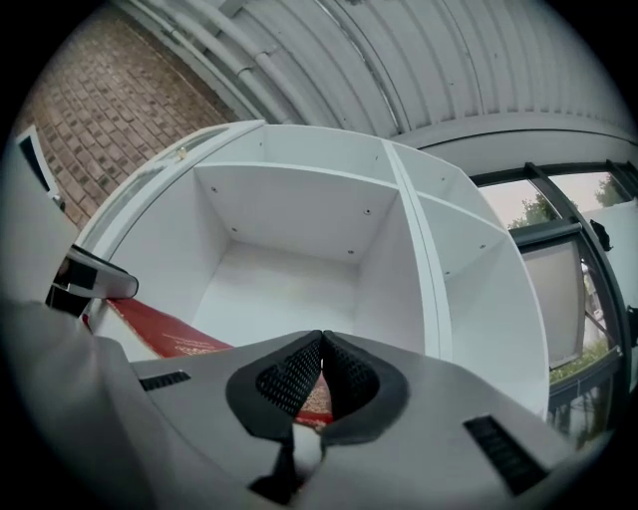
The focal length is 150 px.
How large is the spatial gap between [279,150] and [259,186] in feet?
1.100

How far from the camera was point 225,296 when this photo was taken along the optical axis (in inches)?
13.78

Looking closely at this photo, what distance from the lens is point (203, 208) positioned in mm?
295

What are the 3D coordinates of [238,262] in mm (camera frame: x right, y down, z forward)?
(-238, 21, 401)

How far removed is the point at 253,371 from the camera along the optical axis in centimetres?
5.3

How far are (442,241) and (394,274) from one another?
0.199 meters

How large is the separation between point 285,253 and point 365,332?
29.1 cm

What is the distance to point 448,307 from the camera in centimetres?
11.6

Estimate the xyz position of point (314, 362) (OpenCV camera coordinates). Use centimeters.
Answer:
(-0.5, 7.3, 9.1)

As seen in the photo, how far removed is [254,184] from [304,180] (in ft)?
0.334

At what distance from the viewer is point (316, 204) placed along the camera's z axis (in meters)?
0.277

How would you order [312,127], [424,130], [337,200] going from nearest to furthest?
[337,200] < [312,127] < [424,130]

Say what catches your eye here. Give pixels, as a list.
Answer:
- book (164, 335)

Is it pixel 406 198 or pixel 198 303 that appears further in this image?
pixel 198 303

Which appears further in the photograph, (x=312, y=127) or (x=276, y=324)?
(x=312, y=127)

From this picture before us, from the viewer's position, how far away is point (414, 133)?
103.6 centimetres

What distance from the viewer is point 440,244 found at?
0.290m

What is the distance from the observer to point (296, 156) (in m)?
0.489
